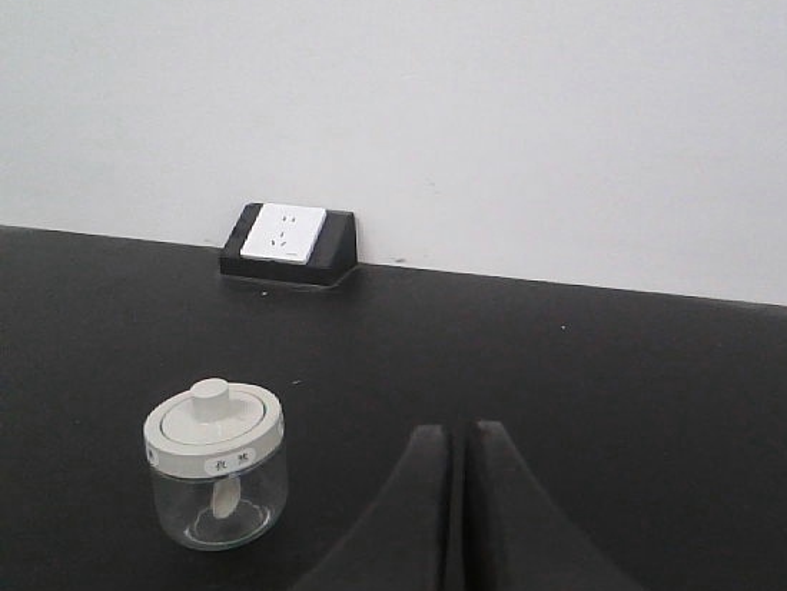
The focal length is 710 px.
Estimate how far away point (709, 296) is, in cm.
83.5
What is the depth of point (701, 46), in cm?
73.7
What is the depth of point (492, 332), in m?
0.734
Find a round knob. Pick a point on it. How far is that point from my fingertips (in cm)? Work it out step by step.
Where the fingertips would meet: at (459, 472), depth ≈ 12.0 cm
Round knob: at (211, 404), depth ≈ 42.2 cm
Forward = object depth − fingertip depth = 42.2 − 12.0 = 30.2 cm
Right of the fingertips ≈ -14.8 cm
Down from the fingertips ≈ 3.5 cm
Straight-line distance = √(forward² + right² + down²) = √(30.2² + (-14.8)² + 3.5²) = 33.8 cm
